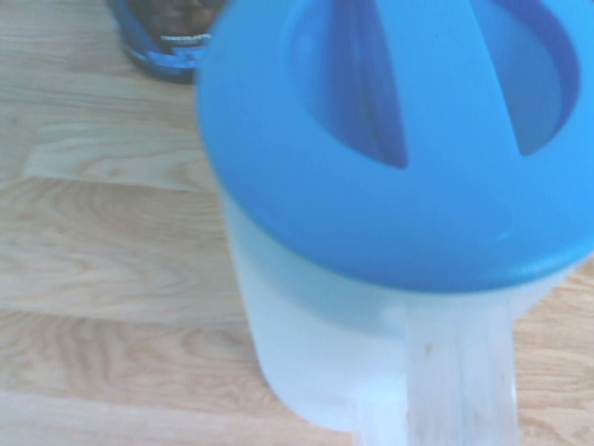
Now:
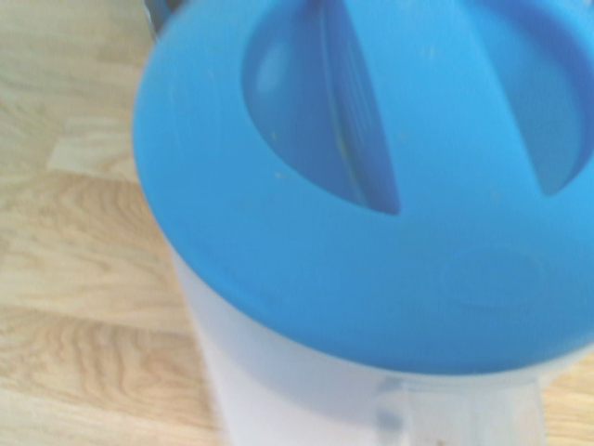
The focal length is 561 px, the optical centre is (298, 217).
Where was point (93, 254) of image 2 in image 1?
[72, 253]
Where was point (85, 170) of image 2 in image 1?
[61, 175]
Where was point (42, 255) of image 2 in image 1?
[22, 258]
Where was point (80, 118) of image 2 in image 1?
[53, 126]
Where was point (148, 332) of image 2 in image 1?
[131, 324]
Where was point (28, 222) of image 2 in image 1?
[7, 228]
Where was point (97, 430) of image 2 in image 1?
[86, 421]
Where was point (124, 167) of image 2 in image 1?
[99, 169]
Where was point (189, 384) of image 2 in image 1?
[174, 370]
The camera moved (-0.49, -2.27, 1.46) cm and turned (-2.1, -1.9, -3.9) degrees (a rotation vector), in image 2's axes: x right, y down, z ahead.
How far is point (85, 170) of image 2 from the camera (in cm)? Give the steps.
Match in image 1: (61, 175)
Lens distortion: small
Corrected for the turn = (61, 175) rotated by (2.1, 1.9, 3.9) degrees = (86, 140)
Shift in y = 140 - 170 = -30 px
Pixels from centre = 140 - 217 = -77 px
Depth = (focal length * move down - pixels from centre * move ahead) / shift = (561 * (-2.27) - (-77) * 1.46) / (-30) = (-1273.47 - (-112.42)) / (-30) = -1161.05 / (-30) = 38.7 cm
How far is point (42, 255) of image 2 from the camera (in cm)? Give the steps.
Match in image 1: (22, 258)
Lens distortion: small
Corrected for the turn = (22, 258) rotated by (2.1, 1.9, 3.9) degrees = (44, 219)
Shift in y = 219 - 255 = -36 px
Pixels from centre = 219 - 217 = 2 px
Depth = (focal length * move down - pixels from centre * move ahead) / shift = (561 * (-2.27) - 2 * 1.46) / (-36) = (-1273.47 - 2.92) / (-36) = -1276.39 / (-36) = 35.5 cm
